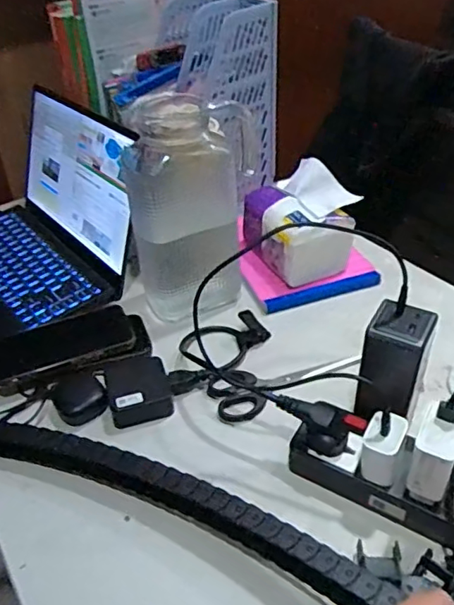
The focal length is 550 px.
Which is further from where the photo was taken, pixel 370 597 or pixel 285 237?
pixel 285 237

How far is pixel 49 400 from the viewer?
605 millimetres

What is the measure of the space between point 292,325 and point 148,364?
0.641ft

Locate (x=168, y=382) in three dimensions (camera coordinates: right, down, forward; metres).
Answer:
(-0.064, 0.087, 0.603)

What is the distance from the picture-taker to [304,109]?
143.0 cm

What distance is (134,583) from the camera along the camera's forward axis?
17.73 inches

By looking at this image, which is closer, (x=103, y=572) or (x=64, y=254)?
(x=103, y=572)

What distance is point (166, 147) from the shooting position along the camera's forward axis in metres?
0.622

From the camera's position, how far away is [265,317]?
70.7 cm

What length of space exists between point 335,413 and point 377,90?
0.691 metres

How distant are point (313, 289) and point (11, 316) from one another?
39.9cm

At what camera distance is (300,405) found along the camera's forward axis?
493 millimetres

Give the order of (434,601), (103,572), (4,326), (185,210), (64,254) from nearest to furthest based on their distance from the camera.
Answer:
(434,601) < (103,572) < (185,210) < (4,326) < (64,254)

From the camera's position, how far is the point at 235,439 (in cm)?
56.8

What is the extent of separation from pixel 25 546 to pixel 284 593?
0.746ft

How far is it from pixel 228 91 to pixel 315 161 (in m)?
0.160

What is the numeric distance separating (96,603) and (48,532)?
85 millimetres

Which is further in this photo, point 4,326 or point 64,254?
point 64,254

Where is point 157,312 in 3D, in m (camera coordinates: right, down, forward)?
(-0.092, 0.012, 0.727)

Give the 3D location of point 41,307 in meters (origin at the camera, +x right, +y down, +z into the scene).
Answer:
(-0.247, 0.007, 0.720)

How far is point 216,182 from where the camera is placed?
2.065 feet

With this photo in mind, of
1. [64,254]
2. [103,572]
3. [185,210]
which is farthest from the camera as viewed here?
[64,254]

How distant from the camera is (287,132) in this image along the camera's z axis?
4.720 feet
